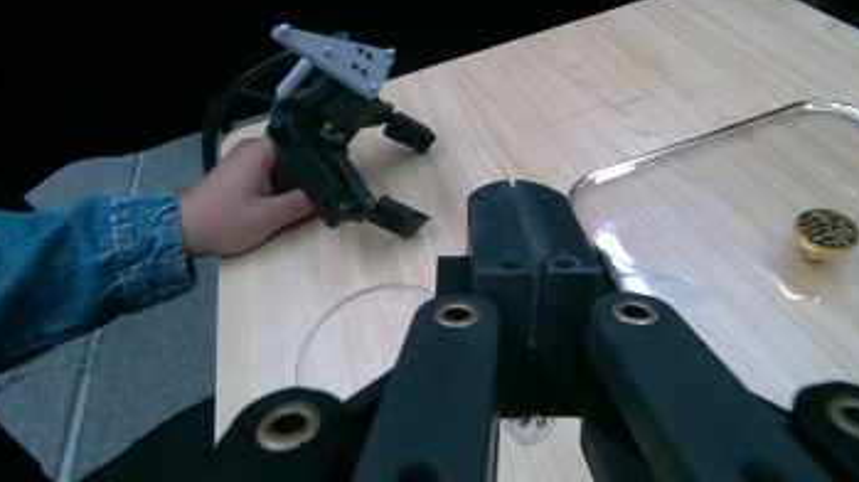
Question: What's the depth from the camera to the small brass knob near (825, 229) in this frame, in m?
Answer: Around 0.309 m

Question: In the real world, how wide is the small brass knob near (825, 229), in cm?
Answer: Around 3.4 cm

